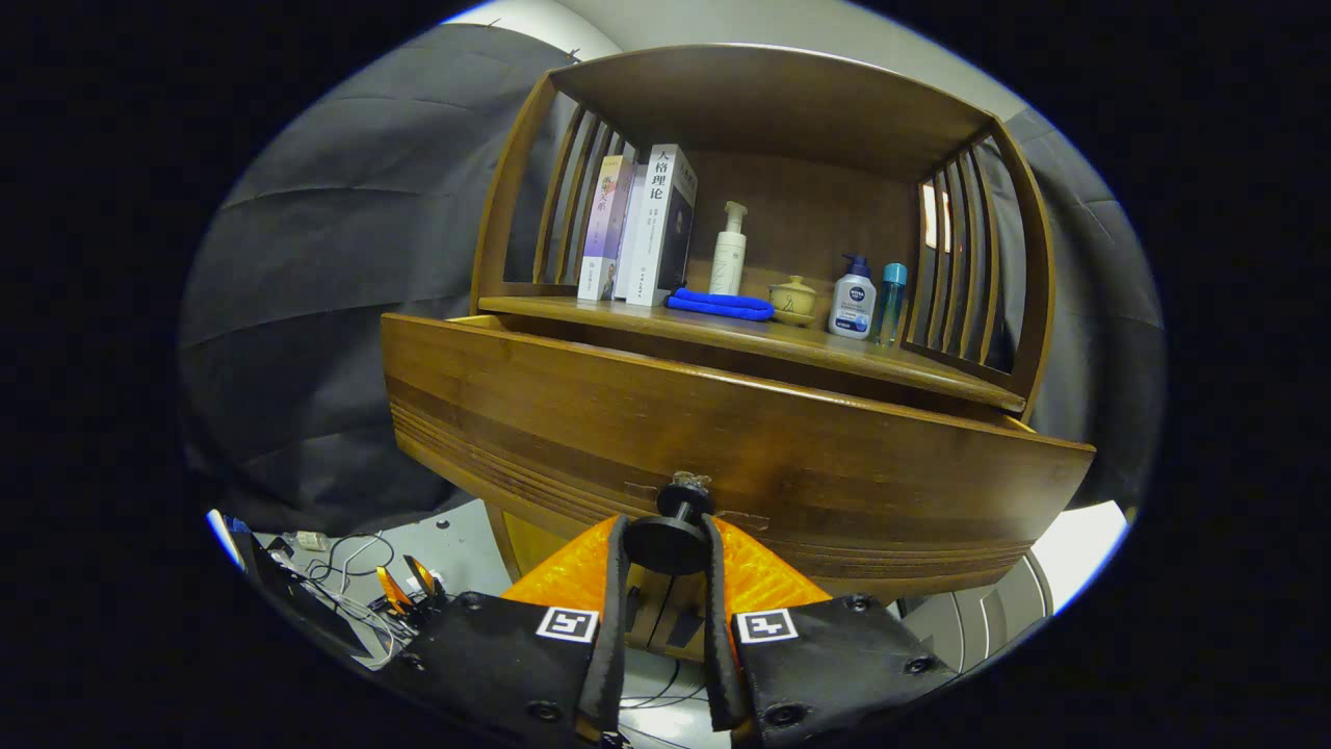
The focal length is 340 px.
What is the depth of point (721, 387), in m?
0.134
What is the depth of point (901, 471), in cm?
12.2
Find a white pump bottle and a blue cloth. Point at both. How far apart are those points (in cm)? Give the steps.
White pump bottle: at (728, 263), depth ~ 44.3 cm
Blue cloth: at (746, 308), depth ~ 40.8 cm
Gap in the image plane ~ 8.7 cm
Depth gap = 44.3 - 40.8 = 3.5 cm
Distance = sqrt(gap in the image plane**2 + depth gap**2) = sqrt(8.7**2 + 3.5**2) = 9.4 cm
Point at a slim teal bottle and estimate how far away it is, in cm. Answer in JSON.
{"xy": [894, 274], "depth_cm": 39.0}
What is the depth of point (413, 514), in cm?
68.8
